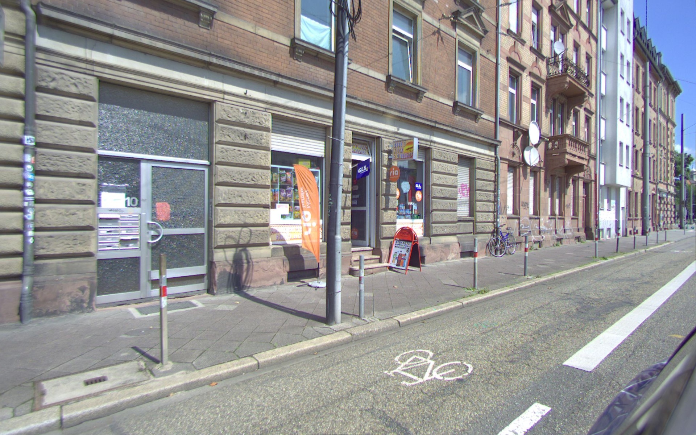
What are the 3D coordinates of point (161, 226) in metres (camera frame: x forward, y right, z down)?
(5.91, -2.98, 0.20)

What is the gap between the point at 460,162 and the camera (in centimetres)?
1204

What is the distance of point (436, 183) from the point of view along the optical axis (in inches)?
423

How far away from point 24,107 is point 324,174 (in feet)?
17.1

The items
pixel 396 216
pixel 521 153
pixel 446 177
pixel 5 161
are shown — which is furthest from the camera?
pixel 521 153

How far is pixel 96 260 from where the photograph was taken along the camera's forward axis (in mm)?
5325

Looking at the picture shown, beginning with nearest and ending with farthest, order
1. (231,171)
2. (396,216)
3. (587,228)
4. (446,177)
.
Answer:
(231,171)
(396,216)
(446,177)
(587,228)

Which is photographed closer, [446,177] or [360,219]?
[360,219]

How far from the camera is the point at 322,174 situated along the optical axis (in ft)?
27.7

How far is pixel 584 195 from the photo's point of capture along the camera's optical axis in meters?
19.9

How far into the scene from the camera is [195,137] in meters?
6.31

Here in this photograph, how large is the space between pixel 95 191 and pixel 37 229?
83cm

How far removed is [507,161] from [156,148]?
40.1 ft

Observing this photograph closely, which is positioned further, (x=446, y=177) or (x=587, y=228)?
(x=587, y=228)

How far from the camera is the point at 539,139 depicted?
14917 mm

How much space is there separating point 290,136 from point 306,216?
1779 mm

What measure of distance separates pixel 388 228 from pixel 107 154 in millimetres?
6245

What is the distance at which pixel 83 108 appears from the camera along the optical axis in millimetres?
5110

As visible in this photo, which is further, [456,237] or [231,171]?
[456,237]

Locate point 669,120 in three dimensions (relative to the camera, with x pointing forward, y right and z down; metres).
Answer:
(37.77, 34.20, -9.39)

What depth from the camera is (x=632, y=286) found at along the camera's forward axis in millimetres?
7955

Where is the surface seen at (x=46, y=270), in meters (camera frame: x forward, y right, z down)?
(4.82, -3.98, 0.74)

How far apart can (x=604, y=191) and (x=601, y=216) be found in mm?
1981
